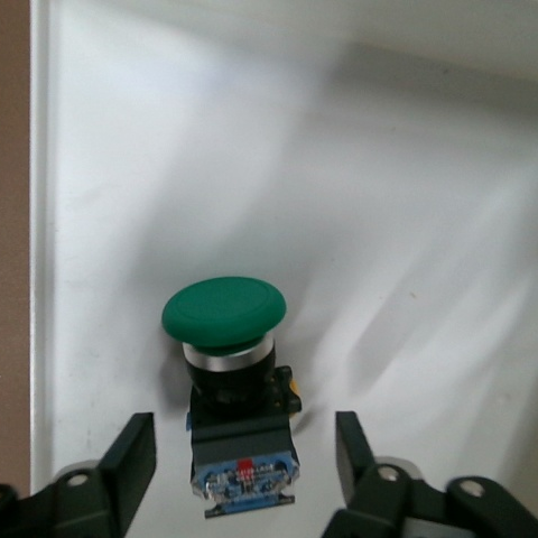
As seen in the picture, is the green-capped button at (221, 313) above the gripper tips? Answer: yes
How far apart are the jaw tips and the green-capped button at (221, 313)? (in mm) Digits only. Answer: 54
